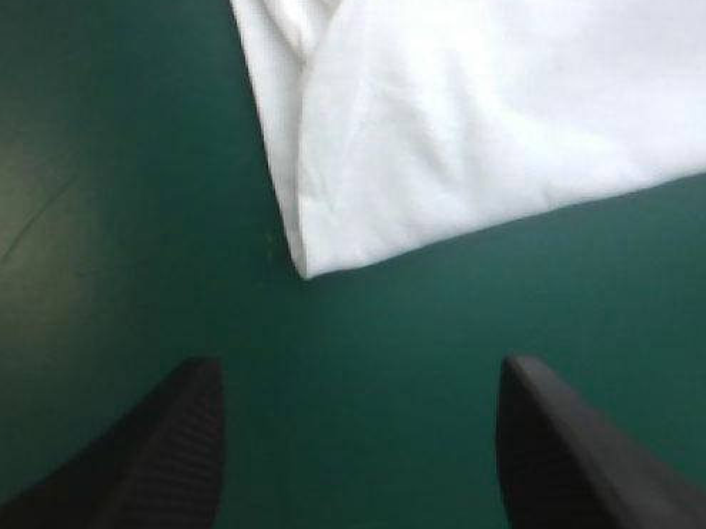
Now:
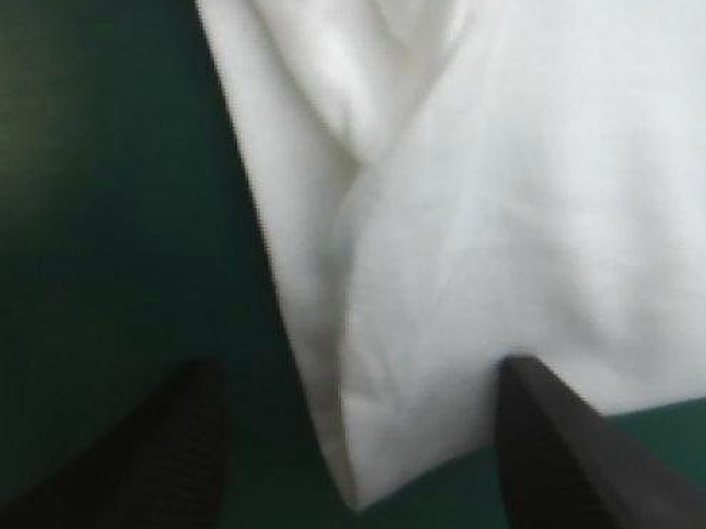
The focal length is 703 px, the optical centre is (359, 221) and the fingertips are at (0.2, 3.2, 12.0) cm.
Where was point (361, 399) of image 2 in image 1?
[308, 198]
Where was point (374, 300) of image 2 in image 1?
[312, 131]
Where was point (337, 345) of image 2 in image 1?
[295, 166]
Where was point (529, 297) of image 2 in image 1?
[404, 144]
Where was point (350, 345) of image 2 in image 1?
[301, 162]
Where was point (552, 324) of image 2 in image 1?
[419, 162]
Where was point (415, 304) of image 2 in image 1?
[337, 138]
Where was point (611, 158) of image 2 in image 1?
[438, 62]
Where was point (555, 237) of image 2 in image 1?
[414, 105]
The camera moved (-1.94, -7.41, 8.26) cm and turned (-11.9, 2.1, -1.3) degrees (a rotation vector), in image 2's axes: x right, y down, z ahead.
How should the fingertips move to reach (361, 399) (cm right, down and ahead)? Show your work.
Match in image 1: (308, 198)
Lens distortion: small
Corrected for the turn = (308, 198) rotated by (11.9, -2.1, 1.3) degrees = (282, 47)
Disparity in y = 47 − 399 = -352 px
Pixels from centre = 47 − 221 = -174 px
Depth = (focal length × move down − pixels from centre × move ahead) / disparity = (703 × (-7.41) − (-174) × 8.26) / (-352) = (-5209.23 − (-1437.24)) / (-352) = -3771.99 / (-352) = 10.7 cm
Right of the camera = (x − centre x) × depth / focal length = (361 − 359) × 10.7 / 703 = 0.0 cm
Down from the camera = (y − centre y) × depth / focal length = (399 − 221) × 10.7 / 703 = 2.7 cm
Offset = (right, down, depth) − fingertips = (0.0, 2.7, 10.7) − (0.2, 3.2, 12.0) = (-0.2, -0.5, -1.3) cm
If I closed now, would that point be between the fingertips? yes
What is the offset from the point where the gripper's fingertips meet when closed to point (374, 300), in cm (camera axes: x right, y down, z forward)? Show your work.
Match in image 1: (312, 131)
Lens distortion: small
Corrected for the turn = (312, 131) rotated by (11.9, -2.1, 1.3) degrees = (287, -26)
Disparity in y = -26 − 300 = -326 px
Pixels from centre = -26 − 221 = -247 px
Depth = (focal length × move down − pixels from centre × move ahead) / disparity = (703 × (-7.41) − (-247) × 8.26) / (-326) = (-5209.23 − (-2040.22)) / (-326) = -3169.01 / (-326) = 9.7 cm
Right of the camera = (x − centre x) × depth / focal length = (374 − 359) × 9.7 / 703 = 0.2 cm
Down from the camera = (y − centre y) × depth / focal length = (300 − 221) × 9.7 / 703 = 1.1 cm
Offset = (right, down, depth) − fingertips = (0.2, 1.1, 9.7) − (0.2, 3.2, 12.0) = (0.0, -2.1, -2.3) cm
If I closed now, would that point be between the fingertips? no
